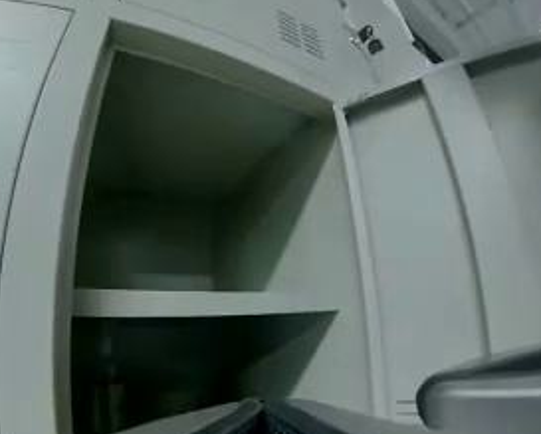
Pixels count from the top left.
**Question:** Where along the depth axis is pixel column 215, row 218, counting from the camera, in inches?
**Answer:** 25.2 inches.

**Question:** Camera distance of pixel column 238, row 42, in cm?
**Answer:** I'd say 27.8 centimetres.

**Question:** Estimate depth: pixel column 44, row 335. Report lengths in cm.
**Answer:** 12.1 centimetres or so.

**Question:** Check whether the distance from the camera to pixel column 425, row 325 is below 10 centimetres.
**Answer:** nope

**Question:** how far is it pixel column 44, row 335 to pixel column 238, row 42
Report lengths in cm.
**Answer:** roughly 29.4 centimetres

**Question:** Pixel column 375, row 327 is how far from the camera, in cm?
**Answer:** I'd estimate 25.3 centimetres.

